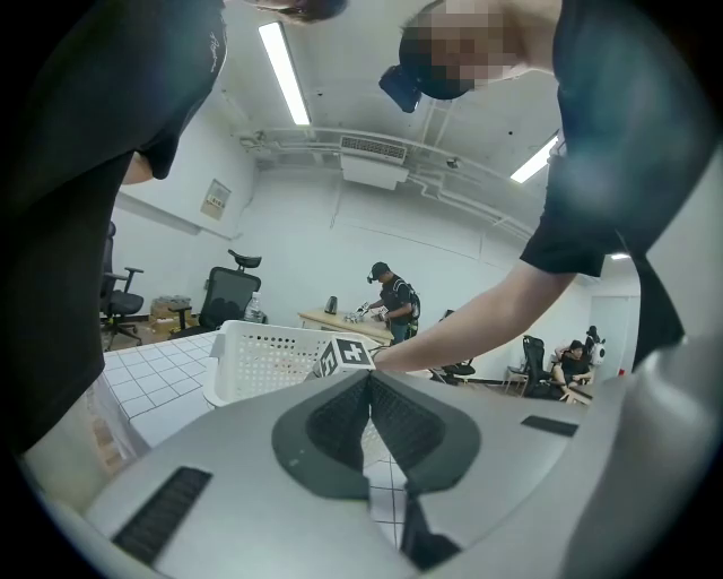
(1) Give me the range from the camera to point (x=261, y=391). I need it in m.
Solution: ~0.325 m.
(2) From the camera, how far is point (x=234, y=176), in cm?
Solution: ~218.2 cm.
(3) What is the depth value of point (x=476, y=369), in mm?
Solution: ~2641 mm.
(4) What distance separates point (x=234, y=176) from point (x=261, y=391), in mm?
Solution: ~3462 mm.
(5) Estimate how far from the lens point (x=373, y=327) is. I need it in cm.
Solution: ~198.2 cm.
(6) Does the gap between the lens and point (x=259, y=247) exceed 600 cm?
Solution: No.
